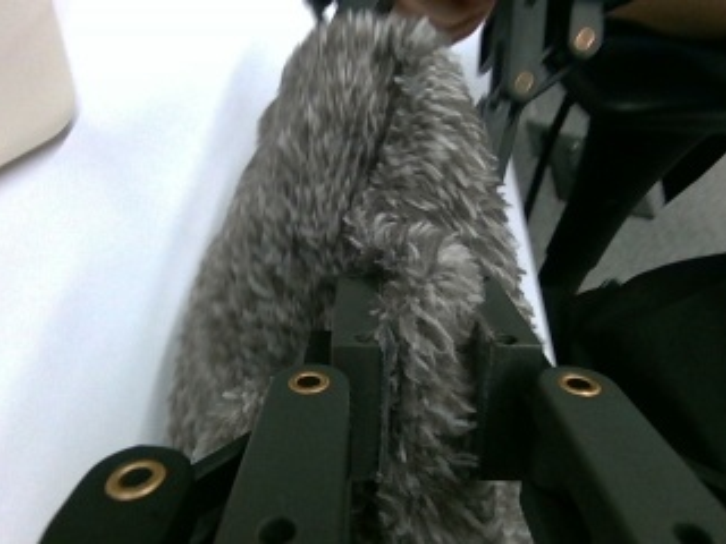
Would you say the surface at x=314, y=350 is behind the surface at x=182, y=130, depth-wise, from the camera's view? Return a boolean. False
From where the camera is, is the surface at x=321, y=341 the more distant one compared to the surface at x=105, y=300? Return a boolean. False
Tell me if the surface at x=484, y=216 is beyond 8.6 cm from the camera. Return a boolean. True
